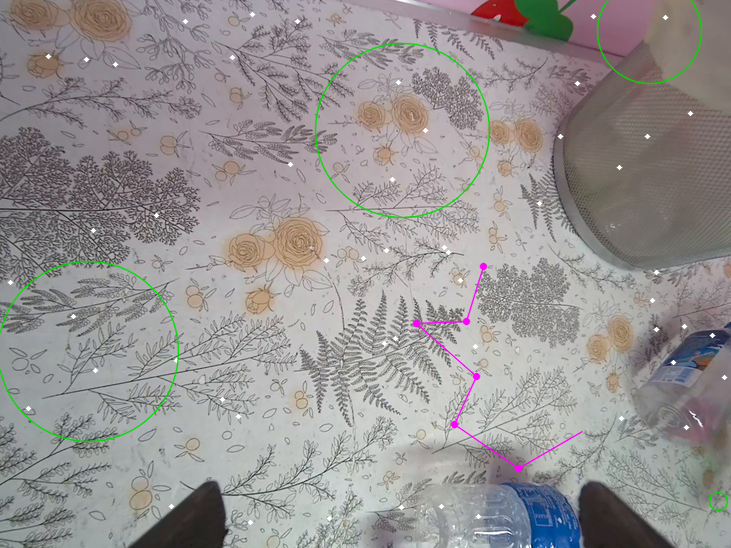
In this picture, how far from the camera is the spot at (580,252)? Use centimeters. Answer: 38.5 centimetres
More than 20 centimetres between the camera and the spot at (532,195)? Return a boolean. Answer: true
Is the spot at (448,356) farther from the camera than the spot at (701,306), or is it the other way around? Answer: the spot at (701,306)
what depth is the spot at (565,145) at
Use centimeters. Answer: 38.9 centimetres
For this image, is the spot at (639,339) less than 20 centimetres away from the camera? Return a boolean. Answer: false
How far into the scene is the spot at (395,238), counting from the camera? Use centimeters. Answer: 34.0 centimetres
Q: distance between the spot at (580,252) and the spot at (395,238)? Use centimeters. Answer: 21.8 centimetres
